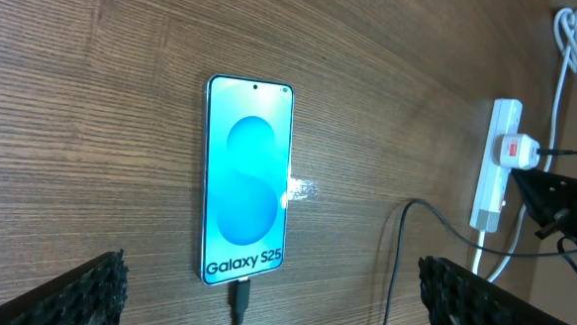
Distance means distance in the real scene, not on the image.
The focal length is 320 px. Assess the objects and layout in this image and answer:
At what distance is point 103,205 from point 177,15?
4.81 inches

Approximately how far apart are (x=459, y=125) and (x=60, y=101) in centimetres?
44.7

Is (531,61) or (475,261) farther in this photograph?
(531,61)

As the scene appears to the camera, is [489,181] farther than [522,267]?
No

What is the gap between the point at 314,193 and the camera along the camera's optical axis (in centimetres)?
28.6

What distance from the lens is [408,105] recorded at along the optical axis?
1.170 feet

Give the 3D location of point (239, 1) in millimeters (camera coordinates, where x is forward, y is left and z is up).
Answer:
(217, 34, 110)

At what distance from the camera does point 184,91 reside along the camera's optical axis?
0.663 feet

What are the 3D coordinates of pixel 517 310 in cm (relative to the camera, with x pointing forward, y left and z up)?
(6.6, -4.6, -3.0)

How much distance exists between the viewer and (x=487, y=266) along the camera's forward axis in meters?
0.572

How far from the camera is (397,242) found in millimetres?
381

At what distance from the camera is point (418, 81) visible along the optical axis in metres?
0.363

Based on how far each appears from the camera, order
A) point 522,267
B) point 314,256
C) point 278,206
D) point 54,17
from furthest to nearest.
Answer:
point 522,267, point 314,256, point 278,206, point 54,17

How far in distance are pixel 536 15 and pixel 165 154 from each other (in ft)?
2.218

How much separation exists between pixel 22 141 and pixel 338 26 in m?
0.240

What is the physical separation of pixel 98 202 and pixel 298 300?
0.628 ft

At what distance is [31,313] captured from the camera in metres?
0.060

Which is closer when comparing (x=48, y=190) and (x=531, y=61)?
(x=48, y=190)

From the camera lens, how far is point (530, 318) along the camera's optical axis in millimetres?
63

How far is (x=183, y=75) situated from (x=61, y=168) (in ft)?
0.284

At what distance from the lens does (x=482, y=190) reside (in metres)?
0.494

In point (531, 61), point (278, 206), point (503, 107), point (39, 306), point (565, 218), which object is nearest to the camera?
point (39, 306)

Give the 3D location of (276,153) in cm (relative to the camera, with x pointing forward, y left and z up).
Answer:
(24.2, 0.9, 0.7)
